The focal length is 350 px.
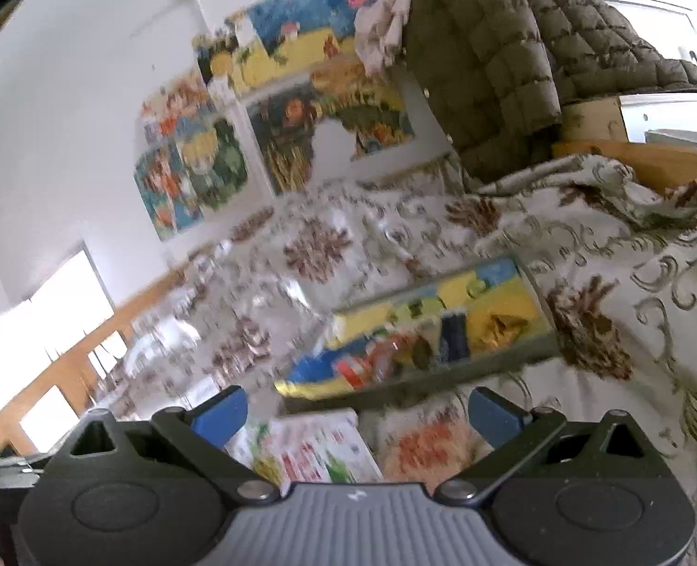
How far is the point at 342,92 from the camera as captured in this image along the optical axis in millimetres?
1080

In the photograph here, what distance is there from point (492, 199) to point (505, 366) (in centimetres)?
46.4

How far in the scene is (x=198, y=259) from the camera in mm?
1013

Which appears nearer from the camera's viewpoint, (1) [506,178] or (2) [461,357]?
(2) [461,357]

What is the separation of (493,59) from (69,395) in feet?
3.790

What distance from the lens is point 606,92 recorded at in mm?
459

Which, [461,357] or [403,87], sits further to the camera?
[403,87]

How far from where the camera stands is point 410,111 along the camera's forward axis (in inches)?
42.67

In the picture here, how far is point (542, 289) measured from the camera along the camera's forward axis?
433 millimetres

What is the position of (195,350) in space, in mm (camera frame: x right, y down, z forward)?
(-346, 146, 715)

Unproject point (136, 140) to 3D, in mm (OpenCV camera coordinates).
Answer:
(-896, -617, 1180)

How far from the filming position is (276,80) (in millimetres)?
1077

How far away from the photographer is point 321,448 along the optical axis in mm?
333

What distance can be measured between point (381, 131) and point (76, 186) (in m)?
1.456

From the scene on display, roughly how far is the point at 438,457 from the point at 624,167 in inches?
16.48

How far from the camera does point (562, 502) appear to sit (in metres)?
0.043

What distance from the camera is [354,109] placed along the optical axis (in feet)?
3.609

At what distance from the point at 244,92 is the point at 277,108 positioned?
0.149m

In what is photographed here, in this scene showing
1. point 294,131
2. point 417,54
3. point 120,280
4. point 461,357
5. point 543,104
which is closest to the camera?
point 461,357

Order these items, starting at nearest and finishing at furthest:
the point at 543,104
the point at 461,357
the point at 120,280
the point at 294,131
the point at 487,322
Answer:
the point at 461,357 → the point at 487,322 → the point at 543,104 → the point at 294,131 → the point at 120,280

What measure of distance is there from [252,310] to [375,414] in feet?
1.385

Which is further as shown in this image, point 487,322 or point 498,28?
point 498,28

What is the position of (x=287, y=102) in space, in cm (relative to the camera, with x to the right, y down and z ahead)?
(-22.0, -64.9, 110.7)
